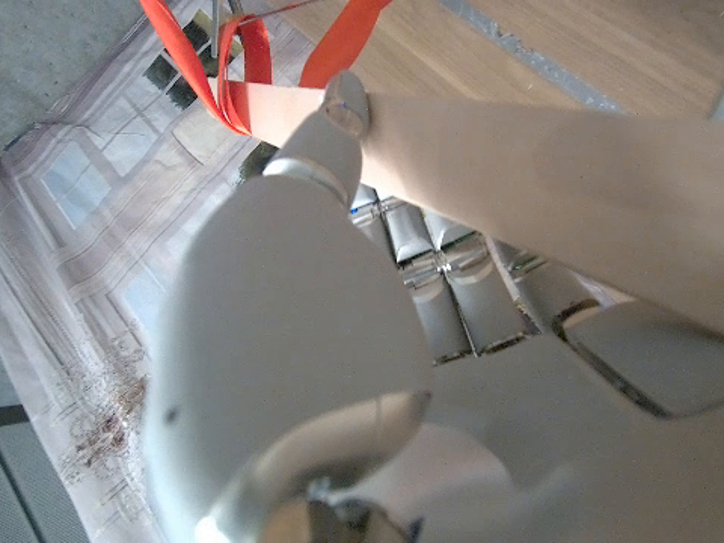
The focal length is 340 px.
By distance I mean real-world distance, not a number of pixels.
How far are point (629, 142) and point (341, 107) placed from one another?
0.074m

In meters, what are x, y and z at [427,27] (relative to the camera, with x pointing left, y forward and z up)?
(-0.078, 0.398, 0.263)

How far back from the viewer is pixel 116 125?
2.537ft

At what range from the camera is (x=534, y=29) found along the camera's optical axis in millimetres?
291

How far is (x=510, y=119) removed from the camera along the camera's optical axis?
79 millimetres

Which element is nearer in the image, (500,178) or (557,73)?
(500,178)

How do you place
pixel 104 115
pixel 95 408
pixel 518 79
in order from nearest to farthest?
pixel 518 79
pixel 95 408
pixel 104 115

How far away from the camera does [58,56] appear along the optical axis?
0.825 metres

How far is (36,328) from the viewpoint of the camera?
0.681m

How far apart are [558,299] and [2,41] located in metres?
1.130

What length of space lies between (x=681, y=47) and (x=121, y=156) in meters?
0.901

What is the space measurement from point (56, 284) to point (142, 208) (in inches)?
8.35

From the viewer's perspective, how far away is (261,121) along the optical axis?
0.209 meters

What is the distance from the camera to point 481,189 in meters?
0.089

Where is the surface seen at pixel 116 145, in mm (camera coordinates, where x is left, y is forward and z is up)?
(524, 757, 247)

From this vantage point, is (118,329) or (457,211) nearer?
(457,211)

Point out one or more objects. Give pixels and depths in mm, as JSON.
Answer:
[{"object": "bar", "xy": [614, 180], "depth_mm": 65}]

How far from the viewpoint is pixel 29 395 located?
0.638 meters
